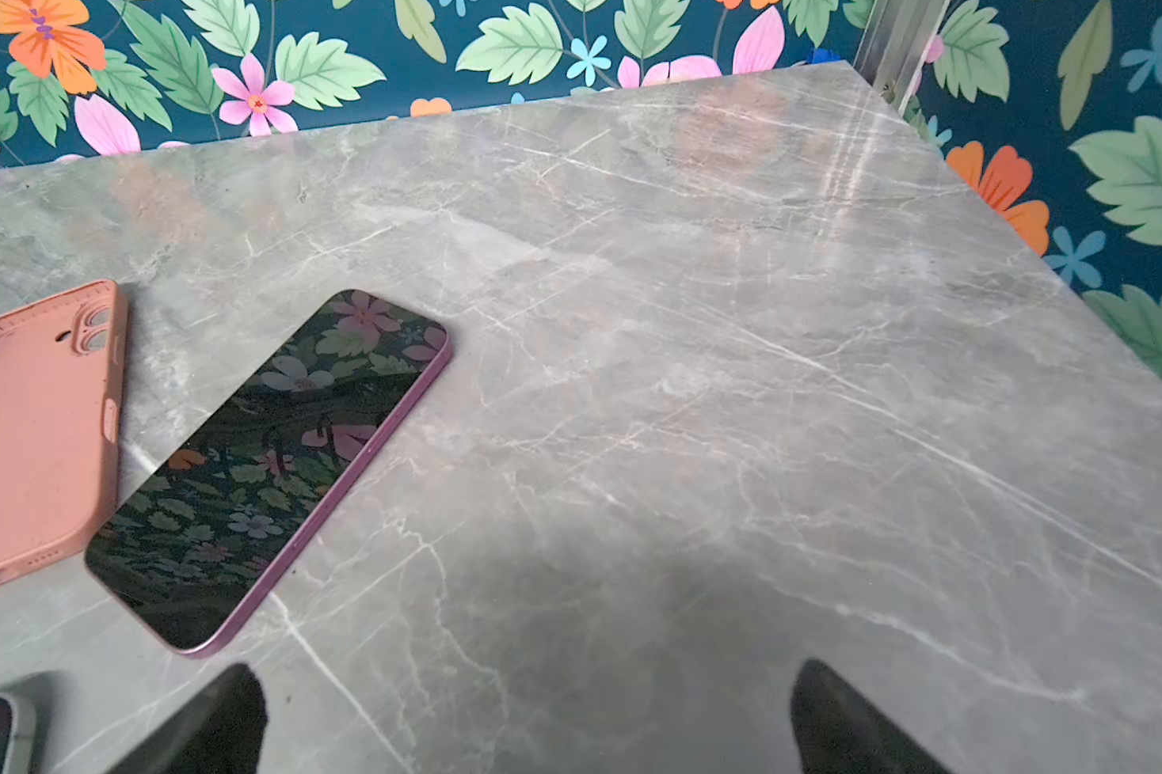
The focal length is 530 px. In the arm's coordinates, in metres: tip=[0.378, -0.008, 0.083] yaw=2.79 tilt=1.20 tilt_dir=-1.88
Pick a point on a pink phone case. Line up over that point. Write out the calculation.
Pink phone case: at (13, 502)
Where the gripper would land: (539, 760)
Offset right in the image ≈ -0.210 m
Offset up in the image ≈ 0.086 m
Image right, in the arm's axes = (cos(yaw), sin(yaw)) = (cos(2.79), sin(2.79)) = (-0.939, 0.344)
Image up, in the arm's axes = (-sin(yaw), cos(yaw)) = (-0.344, -0.939)
Move = offset right × image right + offset up × image up = -0.210 × (-0.939, 0.344) + 0.086 × (-0.344, -0.939) = (0.168, -0.153) m
New position = tip + move = (0.378, -0.008) + (0.168, -0.153) = (0.546, -0.161) m
Length of the move = √(0.168² + (-0.153)²) = 0.227 m
Lined up to begin with (within 0.02 m)? 0.227 ≥ 0.02, so no
